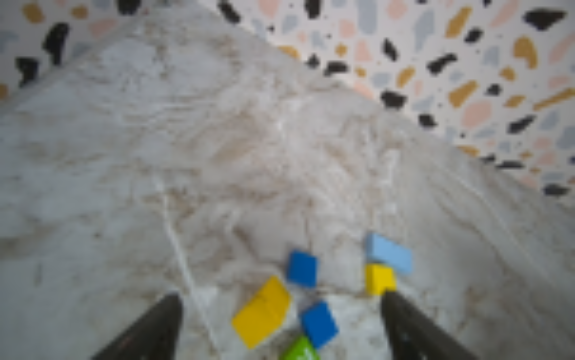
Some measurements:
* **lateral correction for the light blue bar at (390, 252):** right
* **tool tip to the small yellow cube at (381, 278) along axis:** 11.1 cm
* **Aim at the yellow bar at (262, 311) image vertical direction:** down
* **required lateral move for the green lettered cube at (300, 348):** right
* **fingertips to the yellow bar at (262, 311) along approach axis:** 5.5 cm
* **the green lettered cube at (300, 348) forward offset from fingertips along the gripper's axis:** 4.4 cm
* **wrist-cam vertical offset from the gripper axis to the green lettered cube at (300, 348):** down: 11.7 cm
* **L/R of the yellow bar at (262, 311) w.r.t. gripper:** left
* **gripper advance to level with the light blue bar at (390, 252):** 13.9 cm
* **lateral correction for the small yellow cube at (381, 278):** right: 11.9 cm
